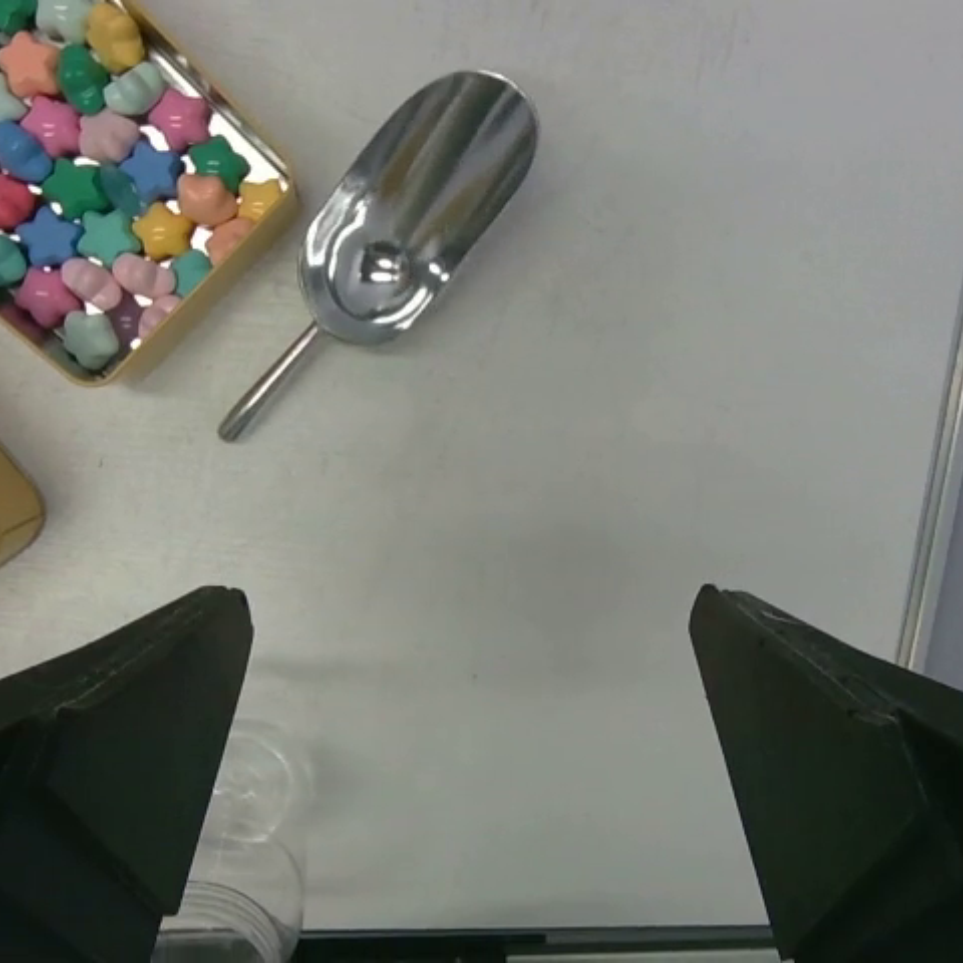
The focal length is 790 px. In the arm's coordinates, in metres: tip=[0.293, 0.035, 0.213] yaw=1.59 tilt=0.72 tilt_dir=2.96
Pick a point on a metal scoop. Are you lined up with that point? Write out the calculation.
Metal scoop: at (408, 211)
Spot straight below the gripper: (380, 443)
Gap right in the picture ~ 0.011 m
Gap up in the picture ~ 0.098 m
Picture right, in the arm's axes = (cos(yaw), sin(yaw)) = (cos(1.59), sin(1.59)) = (-0.019, 1.000)
Picture up, in the arm's axes = (-sin(yaw), cos(yaw)) = (-1.000, -0.019)
Move = gap right * picture right + gap up * picture up = 0.011 * (-0.019, 1.000) + 0.098 * (-1.000, -0.019) = (-0.098, 0.009) m
Goal = tip + move = (0.293, 0.035) + (-0.098, 0.009) = (0.195, 0.044) m
Length of the move = sqrt((-0.098)**2 + 0.009**2) = 0.098 m
Lined up (within 0.02 m)? 0.098 >= 0.02, so no
